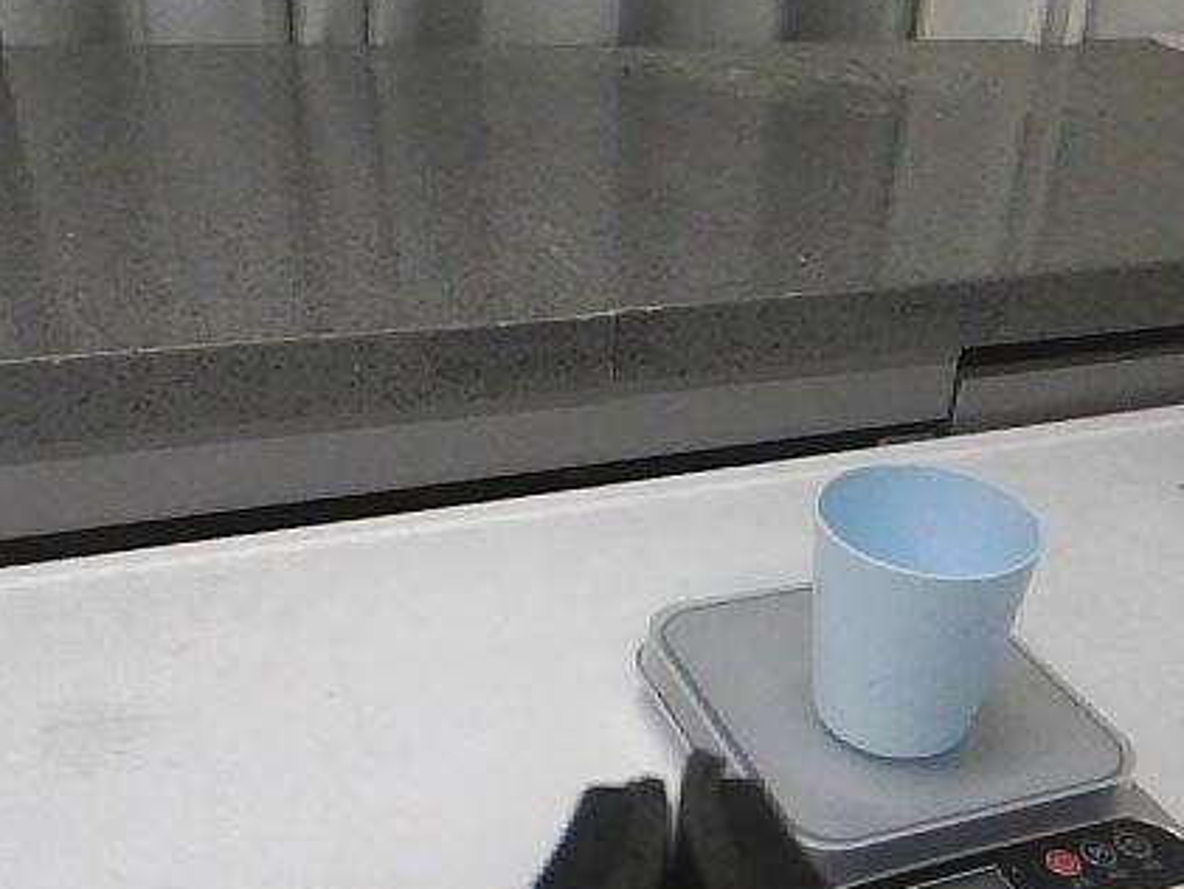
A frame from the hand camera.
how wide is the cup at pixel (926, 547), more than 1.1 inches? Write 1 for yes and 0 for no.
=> 1
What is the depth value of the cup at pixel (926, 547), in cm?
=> 49.6 centimeters
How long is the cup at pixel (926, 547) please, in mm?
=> 101 millimeters
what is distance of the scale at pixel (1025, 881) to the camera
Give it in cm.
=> 45.3 centimeters
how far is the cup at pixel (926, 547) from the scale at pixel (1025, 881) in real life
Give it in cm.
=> 12.0 centimeters
